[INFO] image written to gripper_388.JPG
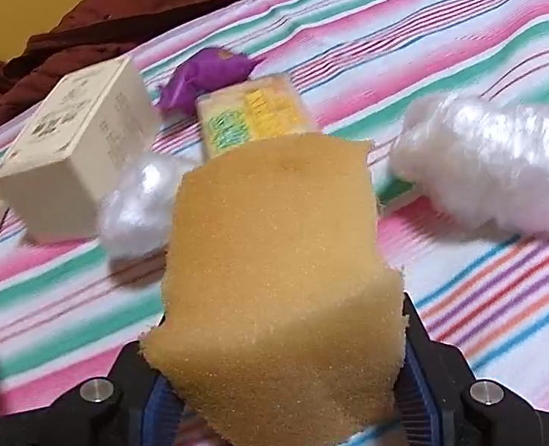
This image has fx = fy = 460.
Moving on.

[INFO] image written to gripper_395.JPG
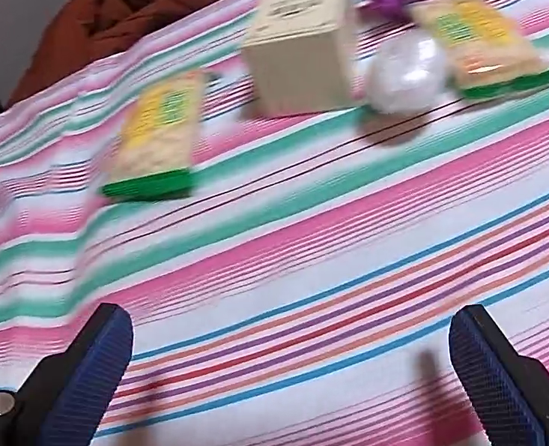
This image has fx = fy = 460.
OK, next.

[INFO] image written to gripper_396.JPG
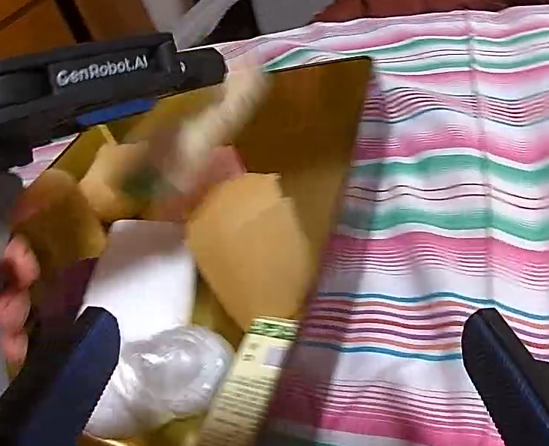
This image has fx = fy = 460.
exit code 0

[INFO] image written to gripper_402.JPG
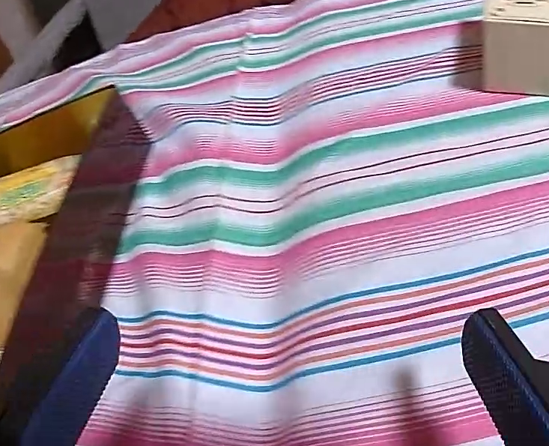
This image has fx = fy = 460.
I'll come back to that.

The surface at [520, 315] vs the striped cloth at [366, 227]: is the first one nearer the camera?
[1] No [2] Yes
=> 2
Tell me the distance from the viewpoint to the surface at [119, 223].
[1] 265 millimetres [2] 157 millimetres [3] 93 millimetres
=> 1
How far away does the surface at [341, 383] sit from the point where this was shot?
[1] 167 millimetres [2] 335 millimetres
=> 1
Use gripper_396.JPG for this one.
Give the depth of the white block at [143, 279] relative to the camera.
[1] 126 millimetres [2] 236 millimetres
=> 2
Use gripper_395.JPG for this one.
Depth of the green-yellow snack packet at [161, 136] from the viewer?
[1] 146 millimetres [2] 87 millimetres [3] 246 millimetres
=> 3
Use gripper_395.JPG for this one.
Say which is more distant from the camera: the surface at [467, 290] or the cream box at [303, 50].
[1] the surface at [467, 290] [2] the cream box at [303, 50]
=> 2
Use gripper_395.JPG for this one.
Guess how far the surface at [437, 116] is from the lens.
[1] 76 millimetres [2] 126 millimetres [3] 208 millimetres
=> 3
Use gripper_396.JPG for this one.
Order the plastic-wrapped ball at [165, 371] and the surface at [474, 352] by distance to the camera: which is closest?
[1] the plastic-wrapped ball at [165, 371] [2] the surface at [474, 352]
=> 2
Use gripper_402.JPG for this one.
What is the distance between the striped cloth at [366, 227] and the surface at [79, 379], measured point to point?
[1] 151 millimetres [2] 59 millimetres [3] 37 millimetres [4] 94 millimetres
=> 1
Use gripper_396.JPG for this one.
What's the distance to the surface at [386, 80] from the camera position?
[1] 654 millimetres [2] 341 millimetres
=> 2
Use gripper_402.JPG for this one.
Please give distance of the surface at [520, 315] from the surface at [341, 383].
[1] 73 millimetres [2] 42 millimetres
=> 1
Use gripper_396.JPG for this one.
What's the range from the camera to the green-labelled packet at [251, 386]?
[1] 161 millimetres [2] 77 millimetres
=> 1
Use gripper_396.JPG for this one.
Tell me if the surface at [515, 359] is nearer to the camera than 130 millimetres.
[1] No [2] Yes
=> 2
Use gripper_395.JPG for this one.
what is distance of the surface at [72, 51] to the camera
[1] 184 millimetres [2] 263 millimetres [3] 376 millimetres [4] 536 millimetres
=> 4
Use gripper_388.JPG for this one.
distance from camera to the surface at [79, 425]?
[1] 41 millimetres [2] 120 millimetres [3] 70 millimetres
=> 3
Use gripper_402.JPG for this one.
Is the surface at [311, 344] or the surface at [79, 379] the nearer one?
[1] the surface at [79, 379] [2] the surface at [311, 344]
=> 1
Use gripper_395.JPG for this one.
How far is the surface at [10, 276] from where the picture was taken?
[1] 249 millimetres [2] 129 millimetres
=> 1
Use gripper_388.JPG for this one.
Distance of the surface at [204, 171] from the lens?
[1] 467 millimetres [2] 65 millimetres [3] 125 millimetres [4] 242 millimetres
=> 3
